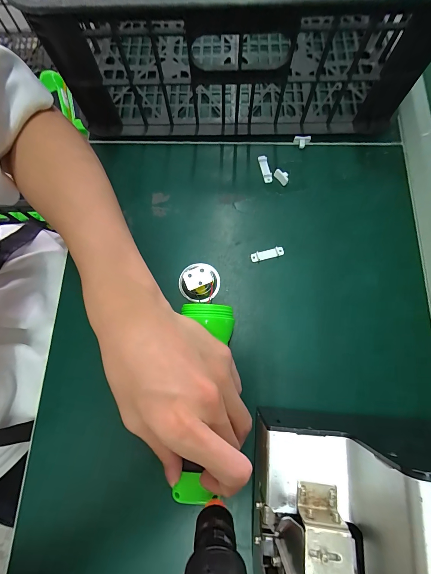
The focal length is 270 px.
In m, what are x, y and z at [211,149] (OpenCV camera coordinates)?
(-0.005, -0.176, 0.345)

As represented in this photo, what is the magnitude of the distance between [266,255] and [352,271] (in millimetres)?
98

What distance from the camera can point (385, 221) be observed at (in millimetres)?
312

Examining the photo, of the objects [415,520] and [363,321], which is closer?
[415,520]

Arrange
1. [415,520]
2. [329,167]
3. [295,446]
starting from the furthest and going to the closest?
[329,167]
[295,446]
[415,520]

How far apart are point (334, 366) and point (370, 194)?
0.669ft

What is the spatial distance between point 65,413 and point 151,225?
0.697ft

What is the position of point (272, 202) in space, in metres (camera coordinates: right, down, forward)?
(0.066, -0.099, 0.315)

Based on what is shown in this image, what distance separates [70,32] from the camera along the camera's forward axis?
0.789 feet

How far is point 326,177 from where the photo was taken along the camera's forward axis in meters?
0.321

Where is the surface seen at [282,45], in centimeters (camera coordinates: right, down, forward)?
(9.7, -34.9, 38.8)

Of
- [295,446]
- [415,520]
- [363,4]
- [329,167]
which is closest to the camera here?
[415,520]

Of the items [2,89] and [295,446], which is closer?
[295,446]

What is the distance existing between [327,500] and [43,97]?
16.02 inches

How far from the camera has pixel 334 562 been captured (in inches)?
5.72

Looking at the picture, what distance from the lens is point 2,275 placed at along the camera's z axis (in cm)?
32.8

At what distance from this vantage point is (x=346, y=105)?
343 mm

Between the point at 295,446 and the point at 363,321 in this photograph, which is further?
the point at 363,321

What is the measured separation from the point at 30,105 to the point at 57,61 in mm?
58

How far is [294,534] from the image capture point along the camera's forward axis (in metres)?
0.171

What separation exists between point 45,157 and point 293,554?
0.359 metres

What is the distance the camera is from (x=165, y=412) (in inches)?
6.76

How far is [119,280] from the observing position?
0.691 ft
